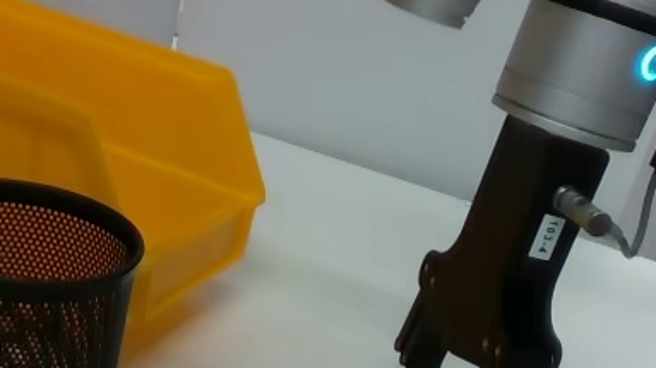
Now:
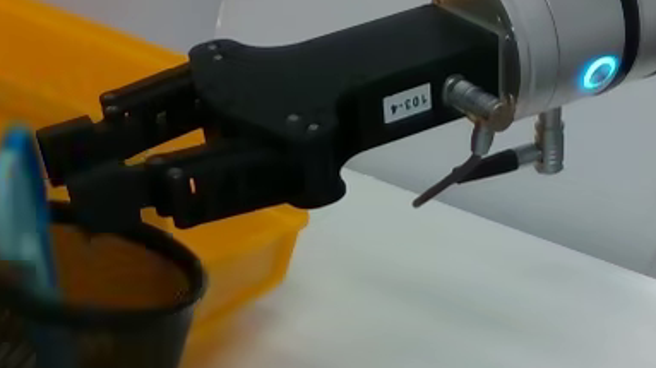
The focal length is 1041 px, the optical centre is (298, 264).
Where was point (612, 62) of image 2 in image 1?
moved
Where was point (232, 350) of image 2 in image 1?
[189, 326]
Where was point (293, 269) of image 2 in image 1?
[254, 248]
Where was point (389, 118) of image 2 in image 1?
moved
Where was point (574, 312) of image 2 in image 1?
hidden
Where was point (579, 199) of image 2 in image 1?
hidden
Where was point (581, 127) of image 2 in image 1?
hidden
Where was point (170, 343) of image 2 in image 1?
[111, 314]
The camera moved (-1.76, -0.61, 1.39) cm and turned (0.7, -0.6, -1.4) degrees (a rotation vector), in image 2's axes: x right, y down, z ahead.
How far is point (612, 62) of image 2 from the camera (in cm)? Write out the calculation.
Same point in image 1: it moved, so can't triangulate
Estimated depth ≈ 35.6 cm
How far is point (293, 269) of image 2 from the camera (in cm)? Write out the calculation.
Same point in image 1: (254, 248)
Lens distortion: small
Without the rotation = (254, 248) rotated by (-0.7, 0.6, 1.4) degrees = (265, 260)
Disparity in x = 265 - 293 = -28 px
Pixels from centre = 265 - 298 = -33 px
Depth = (focal length × move right - pixels from centre × move ahead) / disparity = (1041 × (-1.76) - (-33) × 1.39) / (-28) = (-1832.16 - (-45.87)) / (-28) = -1786.29 / (-28) = 63.8 cm
